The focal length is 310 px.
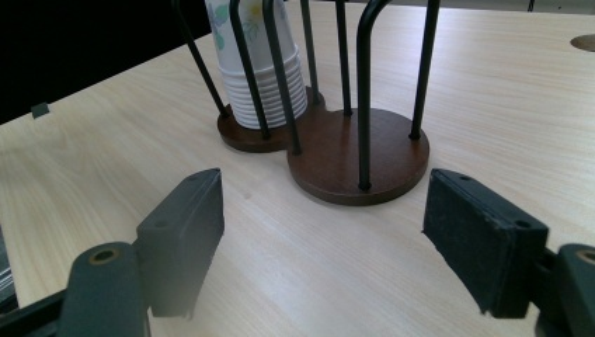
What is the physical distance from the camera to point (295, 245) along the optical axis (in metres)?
0.189

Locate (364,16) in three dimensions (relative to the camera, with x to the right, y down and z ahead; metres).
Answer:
(0.029, -0.065, 0.130)

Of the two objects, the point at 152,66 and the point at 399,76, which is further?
the point at 152,66

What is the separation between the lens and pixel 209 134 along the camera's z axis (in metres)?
0.306

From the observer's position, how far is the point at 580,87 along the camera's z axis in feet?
0.854

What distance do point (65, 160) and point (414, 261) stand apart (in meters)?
0.346

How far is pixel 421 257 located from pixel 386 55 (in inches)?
11.05

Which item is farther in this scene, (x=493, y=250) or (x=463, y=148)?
(x=463, y=148)

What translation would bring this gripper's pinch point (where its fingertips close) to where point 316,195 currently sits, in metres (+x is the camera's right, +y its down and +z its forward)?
(0.005, 0.013, 0.101)

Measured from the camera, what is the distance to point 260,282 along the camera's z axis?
0.174 meters

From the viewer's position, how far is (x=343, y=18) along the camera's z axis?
0.724ft

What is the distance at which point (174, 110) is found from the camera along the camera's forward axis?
0.361 meters

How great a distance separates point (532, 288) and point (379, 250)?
0.113 metres

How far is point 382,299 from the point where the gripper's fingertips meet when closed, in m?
0.082

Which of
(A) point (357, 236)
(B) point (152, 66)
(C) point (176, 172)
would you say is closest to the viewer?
(A) point (357, 236)

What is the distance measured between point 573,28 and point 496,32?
0.242 ft

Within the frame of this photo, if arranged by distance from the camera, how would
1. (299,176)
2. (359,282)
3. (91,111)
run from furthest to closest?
(91,111)
(299,176)
(359,282)

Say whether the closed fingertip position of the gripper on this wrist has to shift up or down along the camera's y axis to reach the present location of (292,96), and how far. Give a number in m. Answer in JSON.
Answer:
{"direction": "up", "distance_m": 0.069}

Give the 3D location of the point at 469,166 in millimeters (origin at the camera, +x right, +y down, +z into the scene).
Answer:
(122, -1, 215)

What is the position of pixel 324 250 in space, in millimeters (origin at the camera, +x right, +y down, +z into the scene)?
(17, 50, 183)

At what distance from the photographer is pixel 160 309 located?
70 mm

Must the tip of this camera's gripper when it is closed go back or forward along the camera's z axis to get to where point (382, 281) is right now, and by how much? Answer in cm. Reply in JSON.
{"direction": "forward", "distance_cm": 5.0}

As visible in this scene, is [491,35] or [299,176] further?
[491,35]

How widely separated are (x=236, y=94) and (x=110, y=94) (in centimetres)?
28.2

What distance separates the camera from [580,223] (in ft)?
0.551

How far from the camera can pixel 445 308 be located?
5.79 inches

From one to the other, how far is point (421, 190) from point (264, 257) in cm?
11.3
